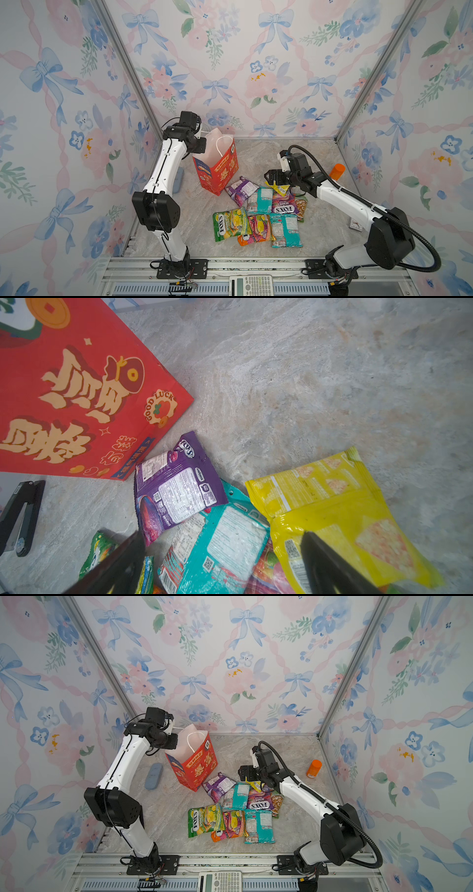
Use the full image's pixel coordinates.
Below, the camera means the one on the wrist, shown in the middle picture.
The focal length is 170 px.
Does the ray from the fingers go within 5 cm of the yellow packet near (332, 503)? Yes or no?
no
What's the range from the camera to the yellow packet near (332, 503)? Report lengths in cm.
16.4
